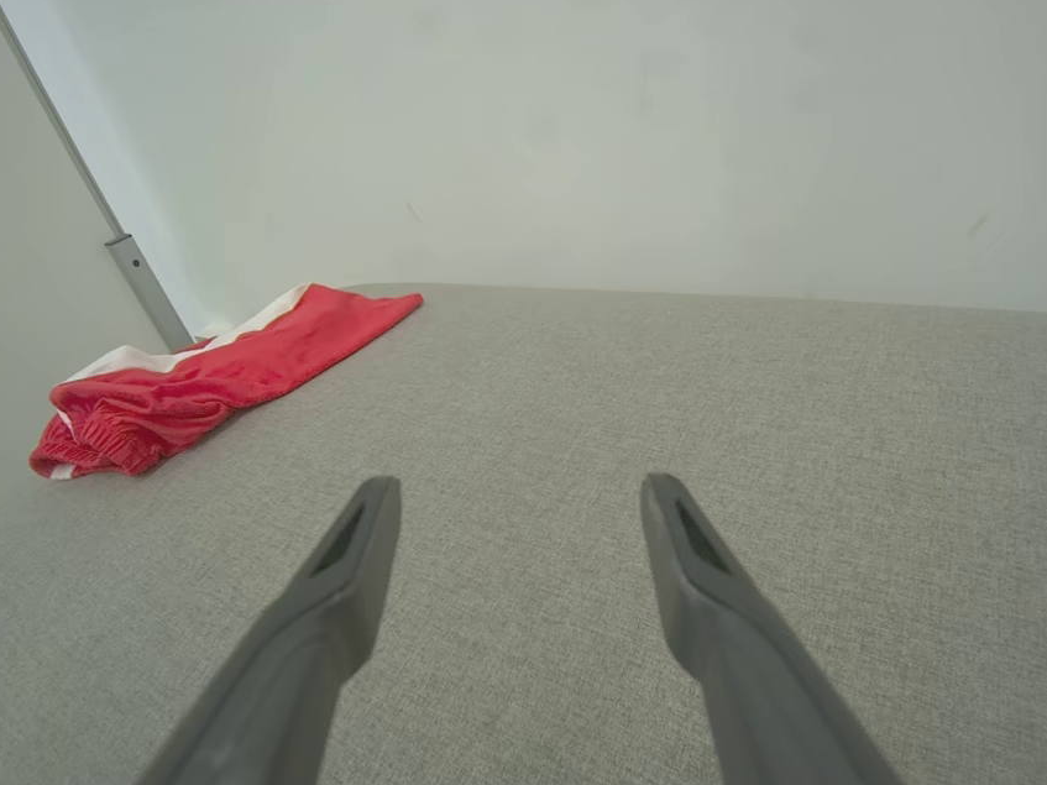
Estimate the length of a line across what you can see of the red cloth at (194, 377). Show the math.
Real size ~ 24.8 cm
Opposite edges: (29, 463), (355, 294)
Apparent size = sqrt((355 - 29)**2 + (463 - 294)**2) = 367 px
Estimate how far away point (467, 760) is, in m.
0.185
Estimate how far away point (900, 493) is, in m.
0.226
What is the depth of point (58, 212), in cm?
91.0
